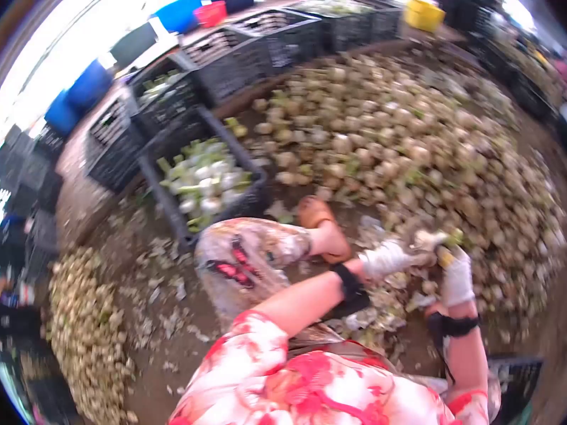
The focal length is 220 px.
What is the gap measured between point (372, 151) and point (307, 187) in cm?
27.5

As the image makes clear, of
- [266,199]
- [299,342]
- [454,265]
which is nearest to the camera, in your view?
[454,265]

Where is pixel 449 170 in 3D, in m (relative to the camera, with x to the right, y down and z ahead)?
(0.512, -0.141, 0.526)

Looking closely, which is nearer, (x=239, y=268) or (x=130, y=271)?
(x=239, y=268)

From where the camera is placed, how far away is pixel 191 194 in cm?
72.4

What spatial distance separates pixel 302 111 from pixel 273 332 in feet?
2.82

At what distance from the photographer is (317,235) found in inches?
22.26

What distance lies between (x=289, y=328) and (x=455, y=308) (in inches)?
11.26

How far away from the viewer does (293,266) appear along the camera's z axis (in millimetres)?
727

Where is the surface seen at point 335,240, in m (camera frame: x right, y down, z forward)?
(0.154, 0.084, 0.628)

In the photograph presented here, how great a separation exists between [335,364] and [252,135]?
3.034 feet

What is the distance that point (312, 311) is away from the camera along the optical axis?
1.018 ft

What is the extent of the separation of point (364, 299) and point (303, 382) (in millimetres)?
208

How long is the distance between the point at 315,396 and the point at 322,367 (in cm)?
4.5

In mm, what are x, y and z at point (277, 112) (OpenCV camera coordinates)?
(-32, -440, 881)

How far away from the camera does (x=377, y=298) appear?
22.72 inches

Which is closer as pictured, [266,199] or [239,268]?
[239,268]

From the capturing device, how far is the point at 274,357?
22.0 cm

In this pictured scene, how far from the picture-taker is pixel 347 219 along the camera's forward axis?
764 millimetres

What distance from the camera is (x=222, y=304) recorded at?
1.163 feet

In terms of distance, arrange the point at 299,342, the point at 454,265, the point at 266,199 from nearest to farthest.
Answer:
the point at 454,265, the point at 299,342, the point at 266,199

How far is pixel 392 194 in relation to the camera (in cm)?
70.8
